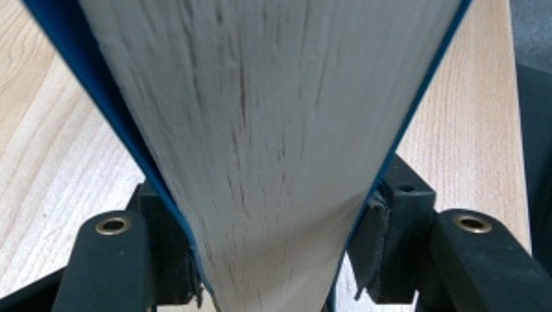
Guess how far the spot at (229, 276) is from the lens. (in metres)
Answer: 0.091 metres
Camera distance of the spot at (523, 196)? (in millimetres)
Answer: 186 millimetres
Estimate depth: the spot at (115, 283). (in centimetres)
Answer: 5.8 centimetres
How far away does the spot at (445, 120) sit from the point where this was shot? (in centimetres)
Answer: 21.0 centimetres
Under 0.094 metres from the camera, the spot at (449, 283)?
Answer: Yep
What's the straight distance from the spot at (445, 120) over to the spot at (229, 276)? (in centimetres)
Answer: 15.9 centimetres
